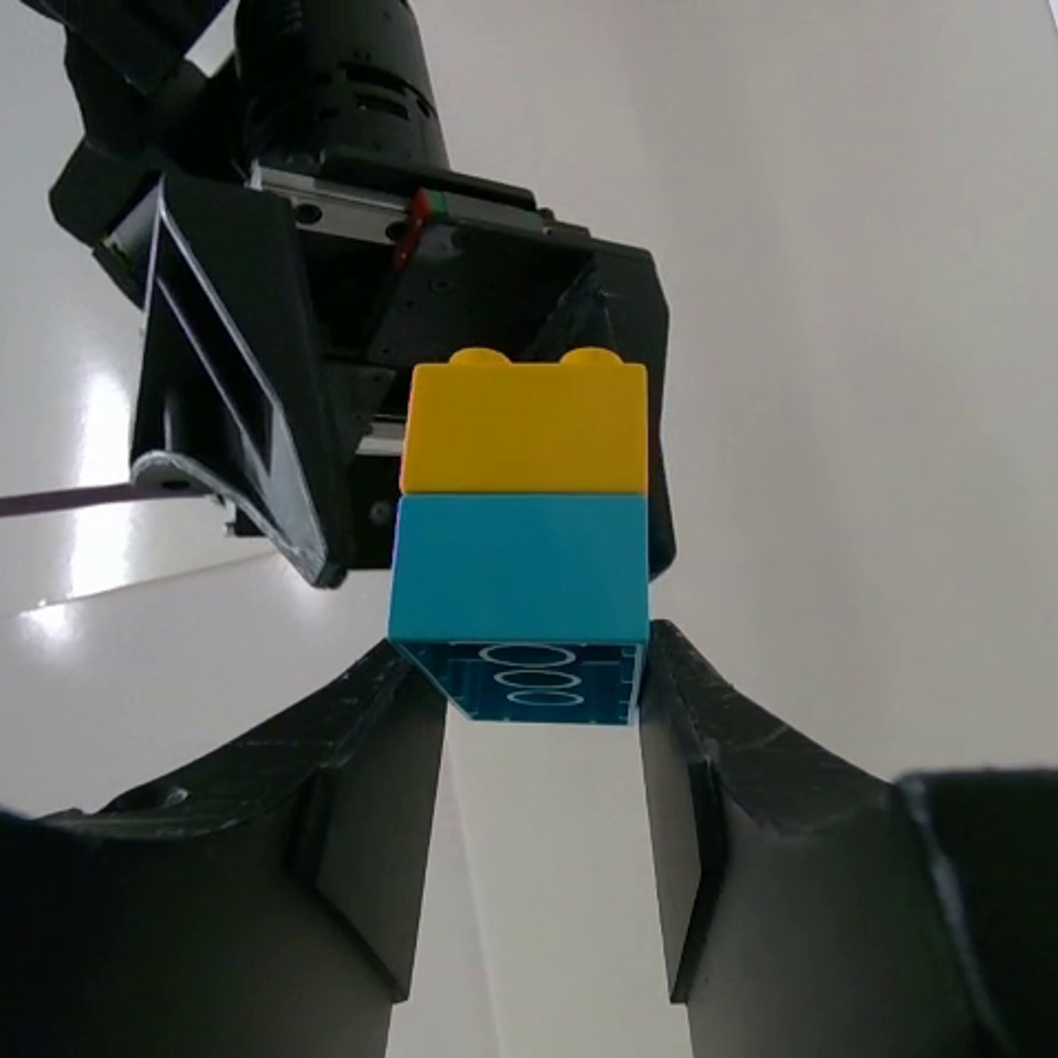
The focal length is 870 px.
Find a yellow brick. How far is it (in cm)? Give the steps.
Pixel: (494, 424)
Edge pixels: (408, 420), (646, 420)
Size in the image = 646 − 408 = 238 px
Real size ≈ 3.0 cm
Distance from the camera = focal length × real size / size in the image = 870 × 3.0 / 238 = 11.0 cm
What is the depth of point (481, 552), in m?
0.105
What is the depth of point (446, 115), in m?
0.718
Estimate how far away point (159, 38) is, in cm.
20.8
